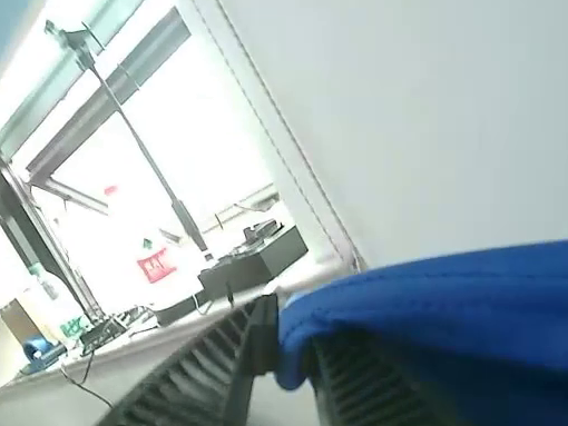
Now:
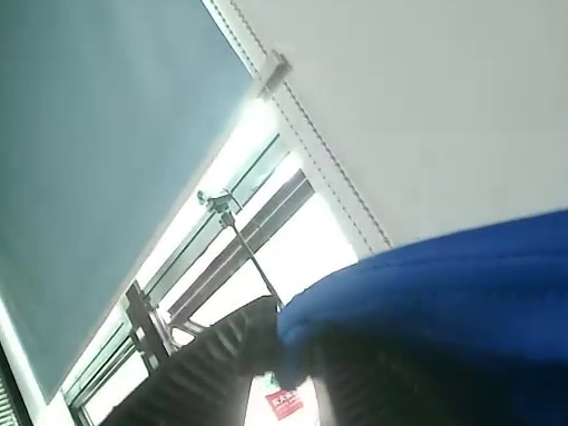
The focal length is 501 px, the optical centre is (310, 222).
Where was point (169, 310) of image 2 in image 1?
[28, 168]
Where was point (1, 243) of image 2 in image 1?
out of view
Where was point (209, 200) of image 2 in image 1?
[61, 34]
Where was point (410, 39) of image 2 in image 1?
out of view
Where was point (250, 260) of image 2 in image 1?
[117, 113]
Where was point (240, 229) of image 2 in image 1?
[104, 75]
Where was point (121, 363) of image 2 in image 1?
out of view
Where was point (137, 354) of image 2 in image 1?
out of view
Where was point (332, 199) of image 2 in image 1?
[207, 38]
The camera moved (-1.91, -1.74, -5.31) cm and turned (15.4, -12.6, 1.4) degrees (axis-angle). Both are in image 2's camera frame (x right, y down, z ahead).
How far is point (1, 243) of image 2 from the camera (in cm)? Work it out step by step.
Same point in image 1: out of view, so can't triangulate
Depth by eye: about 182.9 cm
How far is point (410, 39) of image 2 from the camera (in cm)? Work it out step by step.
Same point in image 1: out of view, so can't triangulate
Depth by eye: about 65.3 cm
